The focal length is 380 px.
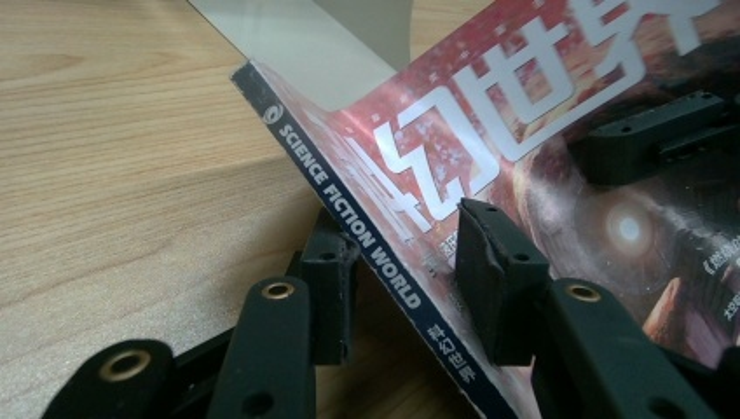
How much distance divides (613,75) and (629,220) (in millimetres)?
53

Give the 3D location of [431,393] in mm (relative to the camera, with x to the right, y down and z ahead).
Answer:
(18, 54, 111)

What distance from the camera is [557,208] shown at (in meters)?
0.143

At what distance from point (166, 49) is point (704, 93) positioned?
0.212 metres

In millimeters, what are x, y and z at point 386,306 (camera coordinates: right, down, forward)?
(5, 32, 124)

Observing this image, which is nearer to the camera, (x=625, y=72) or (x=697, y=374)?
(x=697, y=374)

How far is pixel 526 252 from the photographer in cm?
7.4

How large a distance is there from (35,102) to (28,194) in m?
0.042

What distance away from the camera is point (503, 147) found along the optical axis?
0.145m

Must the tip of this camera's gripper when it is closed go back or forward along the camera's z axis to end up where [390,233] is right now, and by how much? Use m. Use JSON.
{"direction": "back", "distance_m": 0.035}

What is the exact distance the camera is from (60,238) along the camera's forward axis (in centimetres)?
10.1

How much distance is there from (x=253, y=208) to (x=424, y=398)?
0.082 m

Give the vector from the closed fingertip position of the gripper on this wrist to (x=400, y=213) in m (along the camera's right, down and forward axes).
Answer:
(-0.001, -0.006, -0.011)

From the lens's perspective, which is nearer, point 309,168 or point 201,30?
point 309,168

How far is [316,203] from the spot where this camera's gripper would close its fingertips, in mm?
43

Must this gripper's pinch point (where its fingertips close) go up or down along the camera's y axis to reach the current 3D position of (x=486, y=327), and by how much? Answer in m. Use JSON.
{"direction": "down", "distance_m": 0.017}

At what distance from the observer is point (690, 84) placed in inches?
5.33

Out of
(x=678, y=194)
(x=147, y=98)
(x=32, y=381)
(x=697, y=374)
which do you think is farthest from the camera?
(x=147, y=98)

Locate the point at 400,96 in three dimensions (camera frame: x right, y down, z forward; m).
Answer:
(0.011, -0.041, 0.138)

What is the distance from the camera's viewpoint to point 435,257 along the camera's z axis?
10.0 cm

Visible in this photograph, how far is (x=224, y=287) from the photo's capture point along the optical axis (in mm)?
109

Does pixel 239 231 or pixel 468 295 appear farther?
pixel 239 231

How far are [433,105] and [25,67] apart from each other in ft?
0.481

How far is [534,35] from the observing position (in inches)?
4.91

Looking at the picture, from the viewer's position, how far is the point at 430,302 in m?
0.071

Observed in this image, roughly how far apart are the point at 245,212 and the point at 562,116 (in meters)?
0.119

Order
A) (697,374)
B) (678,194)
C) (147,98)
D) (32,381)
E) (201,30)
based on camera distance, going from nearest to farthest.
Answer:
(697,374)
(32,381)
(678,194)
(147,98)
(201,30)
